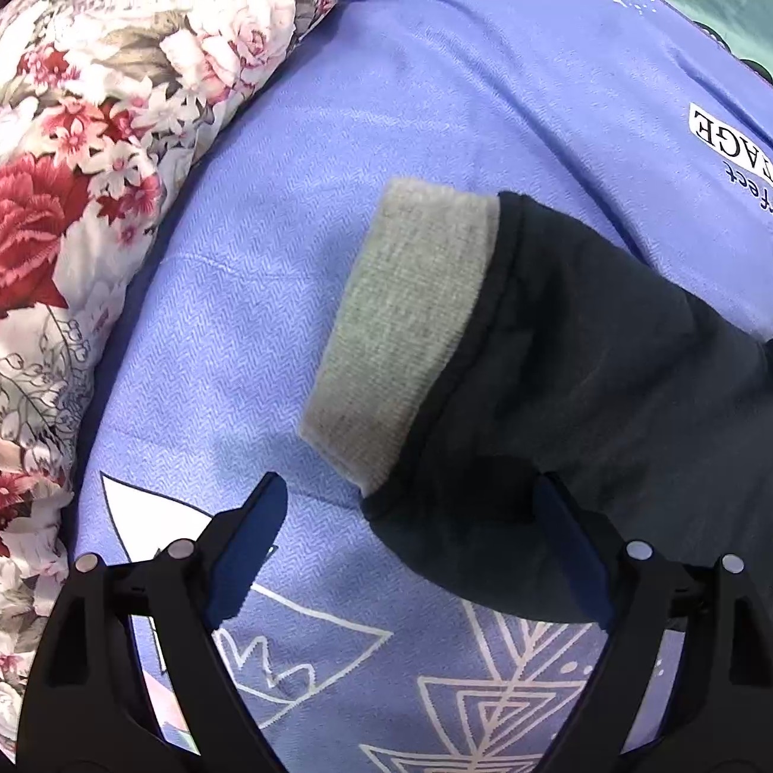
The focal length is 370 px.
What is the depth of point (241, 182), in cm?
15.2
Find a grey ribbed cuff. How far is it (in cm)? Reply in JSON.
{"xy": [403, 333], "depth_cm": 9.9}
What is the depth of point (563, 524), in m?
0.087
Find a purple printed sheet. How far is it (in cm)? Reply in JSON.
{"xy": [409, 107], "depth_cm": 16.1}
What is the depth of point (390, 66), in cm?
16.1
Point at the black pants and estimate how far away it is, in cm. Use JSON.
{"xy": [617, 381], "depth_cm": 10.9}
